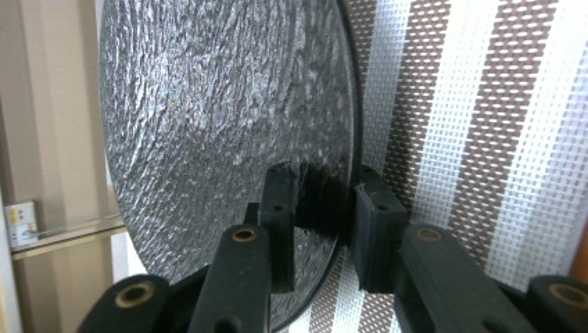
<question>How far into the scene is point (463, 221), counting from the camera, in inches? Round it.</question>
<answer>4 in</answer>
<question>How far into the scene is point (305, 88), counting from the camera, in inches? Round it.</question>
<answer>3 in</answer>
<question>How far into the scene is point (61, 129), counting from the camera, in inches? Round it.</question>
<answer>48 in</answer>
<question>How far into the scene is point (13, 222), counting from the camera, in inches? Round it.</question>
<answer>46 in</answer>
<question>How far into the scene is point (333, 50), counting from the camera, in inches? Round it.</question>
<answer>3 in</answer>
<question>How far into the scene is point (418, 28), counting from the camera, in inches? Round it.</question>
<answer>4 in</answer>
